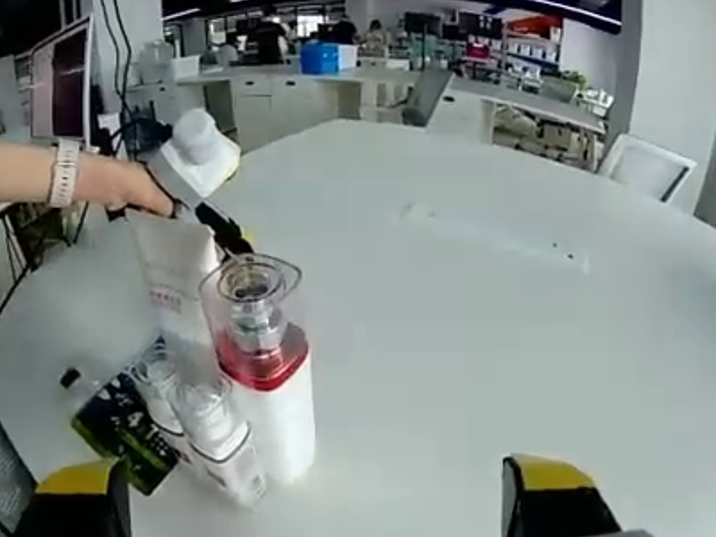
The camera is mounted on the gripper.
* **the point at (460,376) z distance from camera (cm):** 31.5
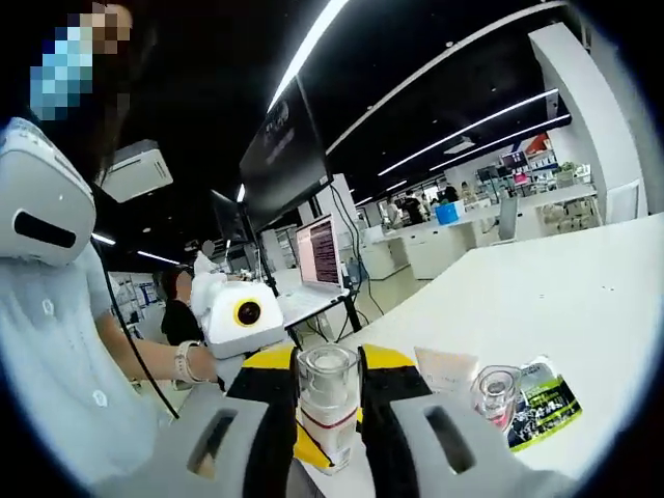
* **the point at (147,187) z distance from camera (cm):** 197.9
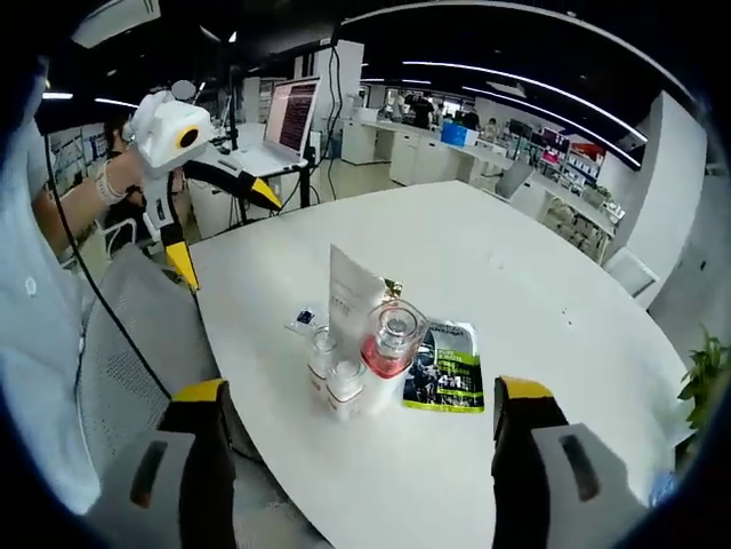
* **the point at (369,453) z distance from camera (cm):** 21.5
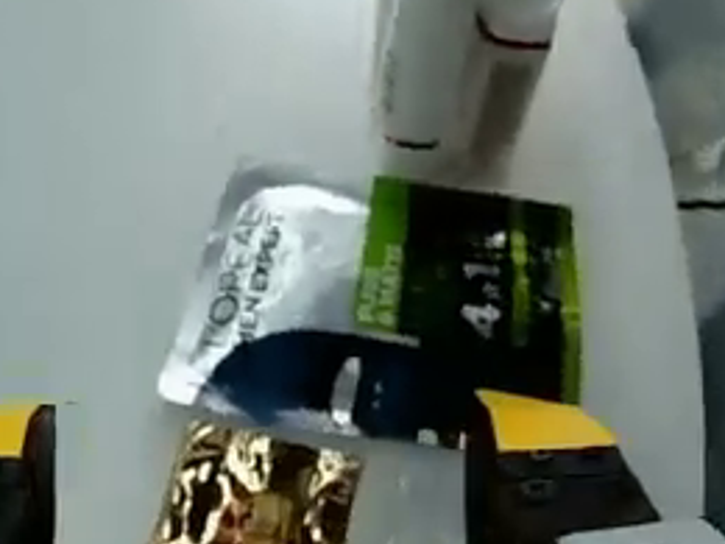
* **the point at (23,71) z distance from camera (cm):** 27.9
